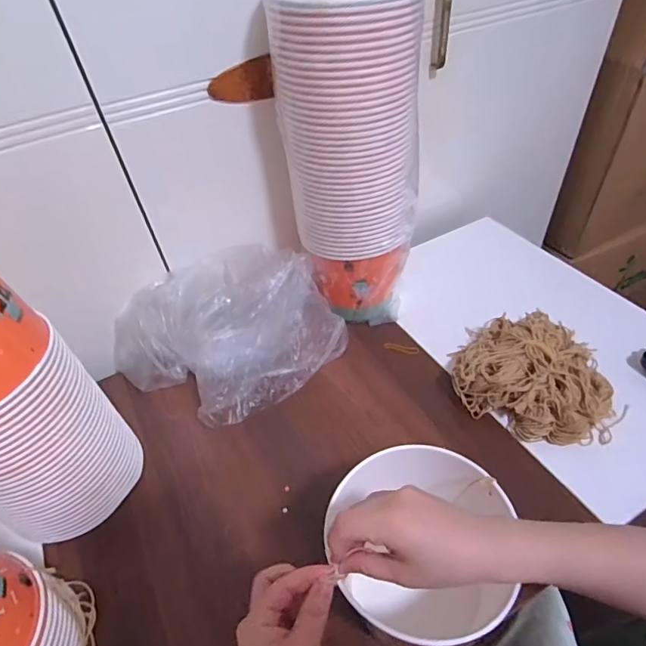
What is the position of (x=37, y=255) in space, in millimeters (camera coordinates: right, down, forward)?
(-373, -85, 630)

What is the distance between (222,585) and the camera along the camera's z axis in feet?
1.56

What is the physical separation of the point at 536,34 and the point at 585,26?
11.4 cm

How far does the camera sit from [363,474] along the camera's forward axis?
405mm

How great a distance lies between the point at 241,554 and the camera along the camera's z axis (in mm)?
501

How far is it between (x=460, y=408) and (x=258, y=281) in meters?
0.34

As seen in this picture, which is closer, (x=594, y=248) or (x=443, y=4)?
(x=443, y=4)

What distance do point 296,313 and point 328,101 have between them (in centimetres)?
28.3

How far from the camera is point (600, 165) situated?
1.03m

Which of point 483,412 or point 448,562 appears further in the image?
point 483,412

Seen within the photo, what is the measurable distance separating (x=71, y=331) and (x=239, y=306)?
270mm

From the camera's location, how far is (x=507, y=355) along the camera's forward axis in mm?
584

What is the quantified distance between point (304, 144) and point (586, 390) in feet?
1.55

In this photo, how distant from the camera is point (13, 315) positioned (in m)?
0.43

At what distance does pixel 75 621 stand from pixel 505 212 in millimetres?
1285

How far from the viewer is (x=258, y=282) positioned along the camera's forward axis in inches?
26.21

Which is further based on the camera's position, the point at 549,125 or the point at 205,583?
the point at 549,125

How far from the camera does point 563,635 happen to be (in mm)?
531

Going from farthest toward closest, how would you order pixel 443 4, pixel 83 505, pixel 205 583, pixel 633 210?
1. pixel 633 210
2. pixel 443 4
3. pixel 83 505
4. pixel 205 583

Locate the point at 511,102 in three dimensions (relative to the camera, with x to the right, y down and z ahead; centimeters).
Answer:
(46.1, -53.4, 113.4)

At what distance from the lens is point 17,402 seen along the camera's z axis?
17.04 inches

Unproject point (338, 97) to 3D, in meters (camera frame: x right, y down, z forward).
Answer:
(0.019, -0.253, 0.538)

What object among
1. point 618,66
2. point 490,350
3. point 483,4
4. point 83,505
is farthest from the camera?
point 483,4
